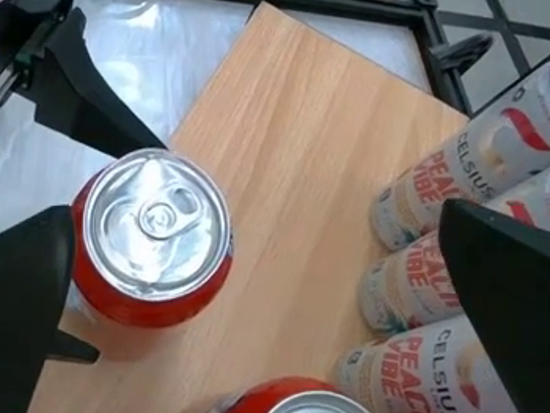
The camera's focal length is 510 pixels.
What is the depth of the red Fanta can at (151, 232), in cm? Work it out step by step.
Actual size ~ 6.4 cm
Opposite edges: (150, 148), (154, 327)
Size in pixels = sqrt((154 - 150)**2 + (327 - 148)**2) = 179 px
Depth = focal length * actual size / size in pixels = 510 * 6.4 / 179 = 18.2 cm
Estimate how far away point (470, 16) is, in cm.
193.9
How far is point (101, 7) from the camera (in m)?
0.44
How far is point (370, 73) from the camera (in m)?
0.42
